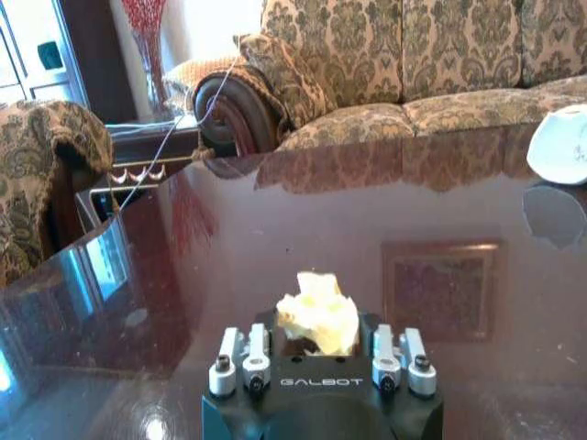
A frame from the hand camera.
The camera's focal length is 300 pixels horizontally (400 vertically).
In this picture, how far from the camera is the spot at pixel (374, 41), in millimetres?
Roughly 1454 millimetres.

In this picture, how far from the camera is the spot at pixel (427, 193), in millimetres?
Roughly 396 millimetres.

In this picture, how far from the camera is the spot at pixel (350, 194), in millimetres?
Roughly 428 millimetres.

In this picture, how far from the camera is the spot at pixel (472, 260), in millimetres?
Roughly 268 millimetres.

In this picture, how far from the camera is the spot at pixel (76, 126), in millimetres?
Roughly 821 millimetres.

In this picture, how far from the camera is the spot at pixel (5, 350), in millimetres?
Roughly 252 millimetres.

